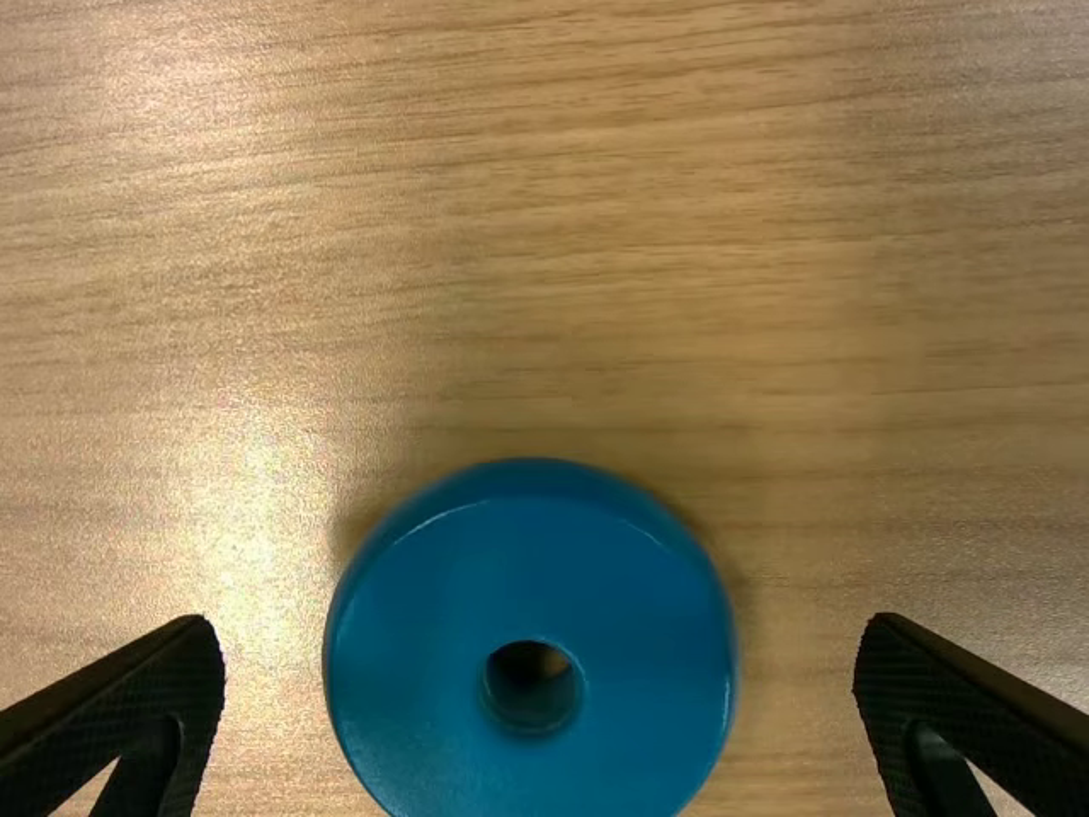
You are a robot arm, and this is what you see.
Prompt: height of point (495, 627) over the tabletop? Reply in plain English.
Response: It's 1.9 cm up.

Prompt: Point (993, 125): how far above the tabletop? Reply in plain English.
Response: It's 0.0 cm up.

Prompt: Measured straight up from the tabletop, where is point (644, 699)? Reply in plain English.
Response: Its height is 1.9 cm.

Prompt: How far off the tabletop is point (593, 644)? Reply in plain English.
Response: Its height is 1.9 cm.

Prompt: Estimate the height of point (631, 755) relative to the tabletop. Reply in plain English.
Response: Its height is 1.9 cm.

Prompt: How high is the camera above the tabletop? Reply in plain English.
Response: The camera is at 11.4 cm.

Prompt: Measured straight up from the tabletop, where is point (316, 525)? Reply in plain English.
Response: It's 0.0 cm up.

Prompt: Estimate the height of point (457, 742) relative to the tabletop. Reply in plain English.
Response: Its height is 1.9 cm.

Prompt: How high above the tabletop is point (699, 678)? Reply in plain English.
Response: Its height is 1.9 cm.

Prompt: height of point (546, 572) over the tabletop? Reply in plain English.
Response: Its height is 1.9 cm.

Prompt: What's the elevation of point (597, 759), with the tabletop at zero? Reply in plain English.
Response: It's 1.9 cm up.

